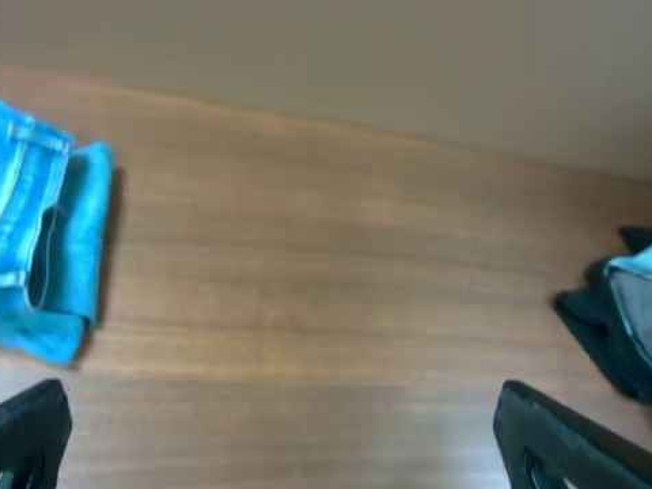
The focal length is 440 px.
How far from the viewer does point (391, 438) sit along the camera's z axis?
0.413 m

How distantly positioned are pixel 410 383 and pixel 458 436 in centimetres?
6.5

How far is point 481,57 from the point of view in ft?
1.907

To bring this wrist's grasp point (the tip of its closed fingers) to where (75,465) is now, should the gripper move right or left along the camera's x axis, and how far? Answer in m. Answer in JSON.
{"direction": "left", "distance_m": 0.179}

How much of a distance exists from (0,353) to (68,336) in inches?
2.28

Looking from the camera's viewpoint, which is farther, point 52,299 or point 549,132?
point 549,132

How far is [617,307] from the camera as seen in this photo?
23.51 inches

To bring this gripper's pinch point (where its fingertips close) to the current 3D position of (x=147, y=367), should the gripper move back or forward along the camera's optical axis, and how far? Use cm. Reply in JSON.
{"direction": "forward", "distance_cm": 27.5}

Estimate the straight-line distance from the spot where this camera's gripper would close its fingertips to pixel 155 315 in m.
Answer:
0.339

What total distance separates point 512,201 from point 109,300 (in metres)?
0.567

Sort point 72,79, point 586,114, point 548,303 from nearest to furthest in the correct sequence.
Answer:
point 72,79, point 548,303, point 586,114

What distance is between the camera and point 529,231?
2.136 feet

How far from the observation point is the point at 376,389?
1.425ft

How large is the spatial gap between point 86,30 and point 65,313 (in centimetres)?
34.0

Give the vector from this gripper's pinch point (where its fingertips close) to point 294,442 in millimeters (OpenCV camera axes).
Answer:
(-19, 137, 285)

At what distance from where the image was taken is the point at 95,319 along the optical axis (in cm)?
37.5

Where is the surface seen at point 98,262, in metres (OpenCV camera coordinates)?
(-0.206, 0.017, 0.381)

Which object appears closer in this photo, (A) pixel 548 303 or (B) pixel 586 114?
(A) pixel 548 303

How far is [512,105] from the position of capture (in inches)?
25.80

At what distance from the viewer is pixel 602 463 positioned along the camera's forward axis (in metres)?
0.068

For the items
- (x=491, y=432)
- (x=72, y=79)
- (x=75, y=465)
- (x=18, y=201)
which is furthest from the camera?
(x=72, y=79)

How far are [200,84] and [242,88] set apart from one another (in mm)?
55

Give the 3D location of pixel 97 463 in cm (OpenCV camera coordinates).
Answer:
(-17.5, 16.7, 31.9)

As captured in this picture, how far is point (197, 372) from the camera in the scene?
38.3 centimetres

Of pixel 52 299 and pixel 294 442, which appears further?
pixel 294 442

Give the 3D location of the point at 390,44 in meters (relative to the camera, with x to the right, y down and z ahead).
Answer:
(0.077, -0.246, 0.549)

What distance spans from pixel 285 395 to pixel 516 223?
432 mm
